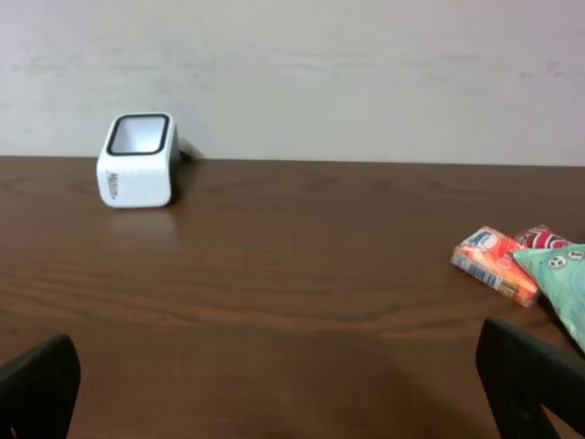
which one closer to camera, pixel x=10, y=133 or pixel x=107, y=407? Answer in JSON. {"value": "pixel x=107, y=407"}
how far apart pixel x=369, y=71 and pixel x=10, y=133
(in cm) Answer in JSON. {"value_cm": 56.1}
How far away does pixel x=369, y=71 sit from the point where this was shot (cm)? Answer in JSON. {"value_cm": 53.1}
Determine whether pixel x=290, y=372 is positioned farther from the camera than pixel x=416, y=214. Answer in JSON. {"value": false}
Camera distance of pixel x=170, y=145 (cm)? Answer in JSON. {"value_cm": 47.4}
What's the camera depth reading for pixel x=7, y=222 (cm)? Answer in JSON. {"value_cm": 44.8}
